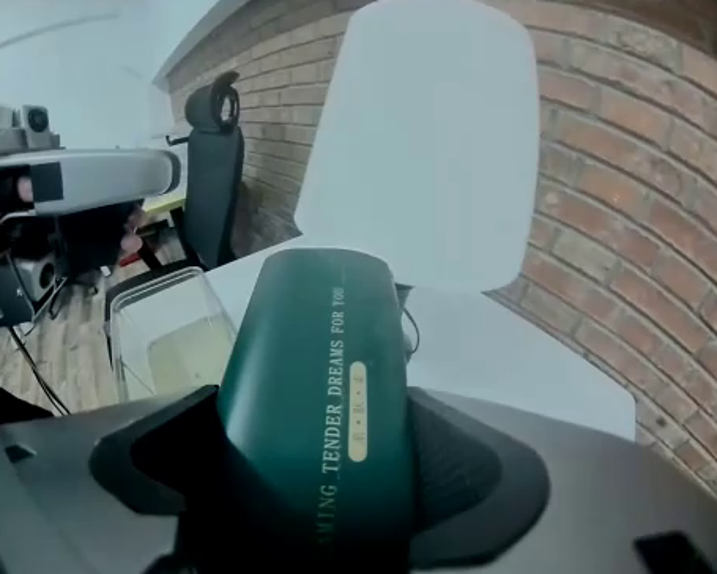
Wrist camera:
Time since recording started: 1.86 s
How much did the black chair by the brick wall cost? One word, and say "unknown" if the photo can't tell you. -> Unknown
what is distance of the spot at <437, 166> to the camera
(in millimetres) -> Maybe 127 mm.
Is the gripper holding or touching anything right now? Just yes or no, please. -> Yes
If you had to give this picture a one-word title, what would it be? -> Workspace
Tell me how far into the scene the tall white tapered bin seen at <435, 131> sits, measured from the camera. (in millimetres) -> Roughly 120 mm.
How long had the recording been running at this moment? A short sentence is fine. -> The recording had been running for 1.86 s.
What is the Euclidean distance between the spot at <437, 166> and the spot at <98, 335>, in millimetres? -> approx 1802 mm
